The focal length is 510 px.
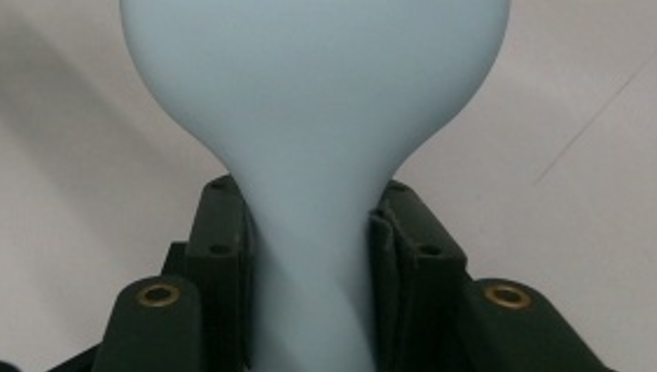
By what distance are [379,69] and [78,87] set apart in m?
0.188

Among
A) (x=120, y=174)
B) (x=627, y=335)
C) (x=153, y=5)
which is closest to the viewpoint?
(x=153, y=5)

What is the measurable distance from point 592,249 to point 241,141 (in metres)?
0.146

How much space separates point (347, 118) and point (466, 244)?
11.5cm

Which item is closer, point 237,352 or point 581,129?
point 237,352

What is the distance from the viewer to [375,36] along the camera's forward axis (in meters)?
0.077

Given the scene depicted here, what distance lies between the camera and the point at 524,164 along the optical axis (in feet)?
0.659

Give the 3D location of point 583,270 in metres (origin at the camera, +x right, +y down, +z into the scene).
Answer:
(0.083, 0.028, 0.178)

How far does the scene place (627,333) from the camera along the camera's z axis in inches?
6.57

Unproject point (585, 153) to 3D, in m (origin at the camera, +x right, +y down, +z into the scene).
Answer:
(0.095, -0.012, 0.204)

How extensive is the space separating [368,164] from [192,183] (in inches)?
4.90

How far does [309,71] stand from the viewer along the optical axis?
0.250 feet

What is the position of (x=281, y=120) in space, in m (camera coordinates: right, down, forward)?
(-0.007, -0.010, 0.079)

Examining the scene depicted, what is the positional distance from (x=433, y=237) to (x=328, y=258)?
0.017 meters

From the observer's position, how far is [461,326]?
2.81 inches

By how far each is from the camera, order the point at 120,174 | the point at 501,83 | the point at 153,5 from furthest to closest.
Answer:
the point at 501,83, the point at 120,174, the point at 153,5

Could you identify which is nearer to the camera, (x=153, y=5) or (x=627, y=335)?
(x=153, y=5)

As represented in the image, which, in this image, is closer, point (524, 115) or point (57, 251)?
point (57, 251)

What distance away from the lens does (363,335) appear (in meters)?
0.085

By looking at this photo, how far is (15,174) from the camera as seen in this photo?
0.194 m

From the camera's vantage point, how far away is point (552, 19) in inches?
9.66

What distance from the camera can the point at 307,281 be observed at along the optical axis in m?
0.083
